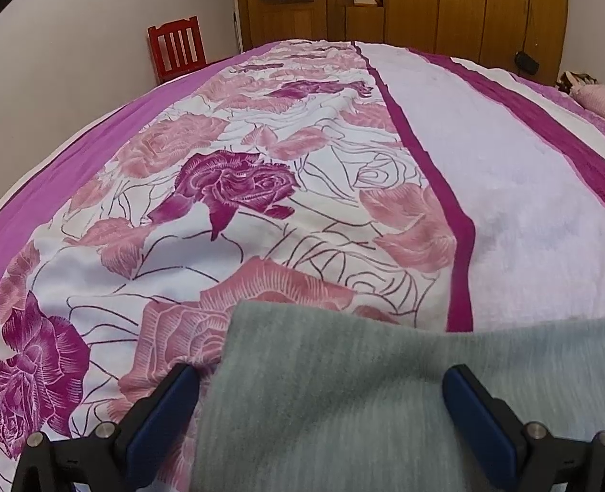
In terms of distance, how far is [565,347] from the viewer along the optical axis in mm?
82

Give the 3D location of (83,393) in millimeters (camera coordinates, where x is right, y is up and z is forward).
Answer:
(-86, -52, 78)

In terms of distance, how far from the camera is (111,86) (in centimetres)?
120.1

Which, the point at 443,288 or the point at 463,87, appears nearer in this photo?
the point at 443,288

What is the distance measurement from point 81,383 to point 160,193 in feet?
0.375

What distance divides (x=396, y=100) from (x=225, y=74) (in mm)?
334

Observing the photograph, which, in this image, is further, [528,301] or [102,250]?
[102,250]

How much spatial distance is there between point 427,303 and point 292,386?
55 mm

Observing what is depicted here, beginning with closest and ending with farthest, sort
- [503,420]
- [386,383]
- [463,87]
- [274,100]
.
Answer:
[503,420]
[386,383]
[274,100]
[463,87]

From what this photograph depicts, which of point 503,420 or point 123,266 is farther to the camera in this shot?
point 123,266

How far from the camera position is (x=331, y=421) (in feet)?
0.244

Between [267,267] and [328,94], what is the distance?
246 mm

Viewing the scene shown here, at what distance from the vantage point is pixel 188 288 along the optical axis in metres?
0.109

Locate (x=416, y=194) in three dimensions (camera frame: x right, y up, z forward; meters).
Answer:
(0.059, 0.028, 0.145)

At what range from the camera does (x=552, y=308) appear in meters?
0.096

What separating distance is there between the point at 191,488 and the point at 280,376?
0.048 metres

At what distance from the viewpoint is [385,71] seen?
0.408 meters

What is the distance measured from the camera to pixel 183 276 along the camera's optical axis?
11.4cm

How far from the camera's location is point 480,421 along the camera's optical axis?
2.36 inches

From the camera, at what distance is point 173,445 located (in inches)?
2.84

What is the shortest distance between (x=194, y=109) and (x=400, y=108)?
0.217 meters

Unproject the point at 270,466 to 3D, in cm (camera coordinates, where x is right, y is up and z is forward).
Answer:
(-1.0, -6.2, 6.6)

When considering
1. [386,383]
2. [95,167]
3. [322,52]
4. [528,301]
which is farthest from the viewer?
[322,52]
